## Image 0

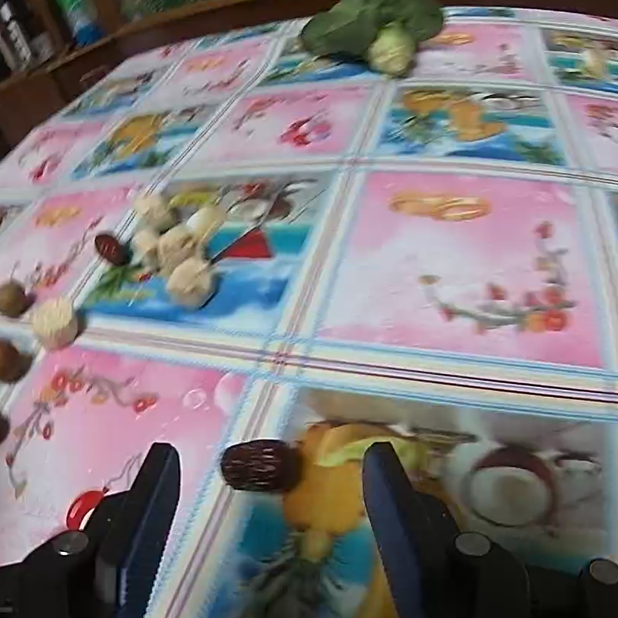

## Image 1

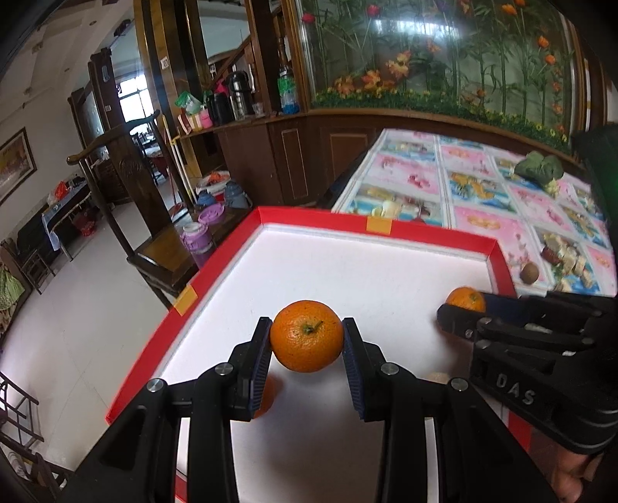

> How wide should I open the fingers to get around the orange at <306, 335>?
3 cm
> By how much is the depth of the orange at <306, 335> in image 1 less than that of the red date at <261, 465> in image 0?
5 cm
